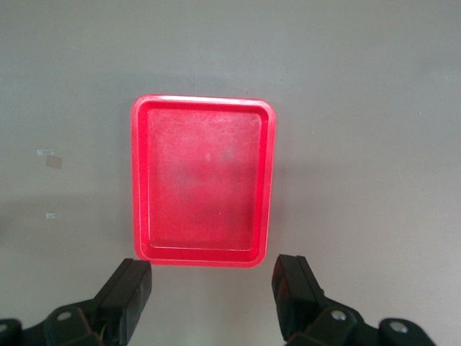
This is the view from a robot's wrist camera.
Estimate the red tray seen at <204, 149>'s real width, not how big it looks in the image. I'd estimate 0.26 m.
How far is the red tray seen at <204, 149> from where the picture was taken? 0.55 m or so.
